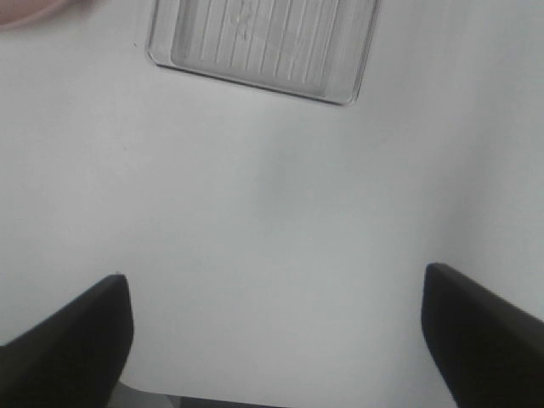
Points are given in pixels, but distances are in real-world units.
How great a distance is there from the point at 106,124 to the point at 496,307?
269mm

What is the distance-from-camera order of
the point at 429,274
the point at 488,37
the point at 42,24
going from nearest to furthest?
the point at 429,274, the point at 42,24, the point at 488,37

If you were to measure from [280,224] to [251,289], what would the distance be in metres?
0.055

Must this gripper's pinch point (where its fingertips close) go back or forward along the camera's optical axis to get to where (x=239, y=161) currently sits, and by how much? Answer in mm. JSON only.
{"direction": "forward", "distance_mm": 187}

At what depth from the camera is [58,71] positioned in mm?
287

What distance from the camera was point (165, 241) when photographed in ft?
1.025

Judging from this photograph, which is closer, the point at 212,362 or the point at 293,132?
the point at 293,132

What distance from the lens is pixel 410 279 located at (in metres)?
0.336

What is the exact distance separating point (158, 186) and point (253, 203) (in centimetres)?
6.9

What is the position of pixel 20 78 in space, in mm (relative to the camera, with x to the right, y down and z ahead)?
(-167, -73, 285)

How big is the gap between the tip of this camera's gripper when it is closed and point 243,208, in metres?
0.195

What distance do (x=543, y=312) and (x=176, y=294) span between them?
0.297 meters

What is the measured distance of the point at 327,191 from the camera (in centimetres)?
31.7

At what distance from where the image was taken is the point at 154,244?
31.2 centimetres

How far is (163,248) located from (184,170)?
0.060 metres

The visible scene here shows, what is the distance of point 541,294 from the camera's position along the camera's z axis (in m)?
0.349

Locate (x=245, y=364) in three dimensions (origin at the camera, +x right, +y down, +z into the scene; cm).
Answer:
(-2.1, 13.8, 33.6)

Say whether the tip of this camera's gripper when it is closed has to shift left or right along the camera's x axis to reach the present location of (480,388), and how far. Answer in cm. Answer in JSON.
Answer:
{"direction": "right", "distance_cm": 4.5}

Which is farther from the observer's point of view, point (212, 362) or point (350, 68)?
point (212, 362)

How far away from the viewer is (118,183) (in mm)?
302

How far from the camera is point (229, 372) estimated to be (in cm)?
33.6

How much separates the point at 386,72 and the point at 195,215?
0.173 metres

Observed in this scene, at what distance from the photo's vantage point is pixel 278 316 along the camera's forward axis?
33.1 centimetres

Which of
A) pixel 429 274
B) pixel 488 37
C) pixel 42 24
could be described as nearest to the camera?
pixel 429 274

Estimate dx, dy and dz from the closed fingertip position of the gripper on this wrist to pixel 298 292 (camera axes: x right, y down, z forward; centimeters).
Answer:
(2.0, 5.0, 20.9)

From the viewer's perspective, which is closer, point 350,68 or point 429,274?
point 429,274

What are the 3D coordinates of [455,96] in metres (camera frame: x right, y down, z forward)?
(0.134, -0.067, 0.314)
